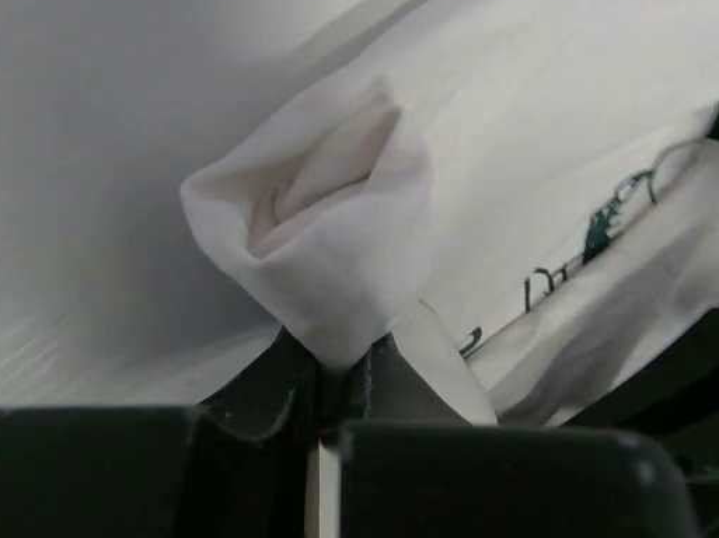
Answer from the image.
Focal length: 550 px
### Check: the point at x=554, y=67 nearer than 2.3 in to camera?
no

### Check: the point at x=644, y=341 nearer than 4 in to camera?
no

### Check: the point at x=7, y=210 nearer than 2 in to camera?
no

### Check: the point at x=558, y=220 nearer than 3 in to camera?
no

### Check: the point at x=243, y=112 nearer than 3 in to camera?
no

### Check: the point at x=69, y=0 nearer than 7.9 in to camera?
yes

